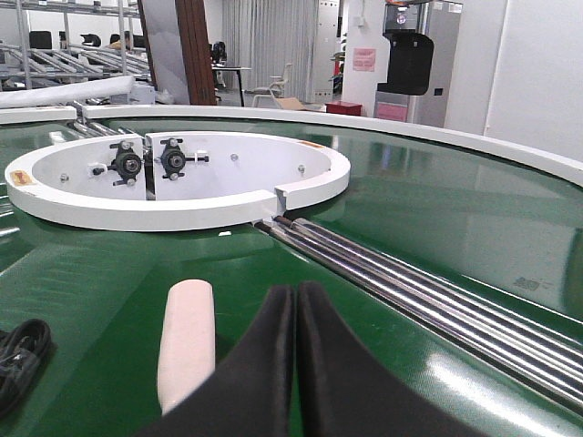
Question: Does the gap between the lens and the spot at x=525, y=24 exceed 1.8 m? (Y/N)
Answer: Y

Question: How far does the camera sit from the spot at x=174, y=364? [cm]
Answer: 30.1 cm

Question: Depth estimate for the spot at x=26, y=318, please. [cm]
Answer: 43.7 cm

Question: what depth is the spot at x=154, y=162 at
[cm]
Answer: 111.7 cm

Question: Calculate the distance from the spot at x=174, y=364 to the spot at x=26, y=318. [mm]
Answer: 224 mm

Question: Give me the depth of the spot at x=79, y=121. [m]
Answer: 1.448 m

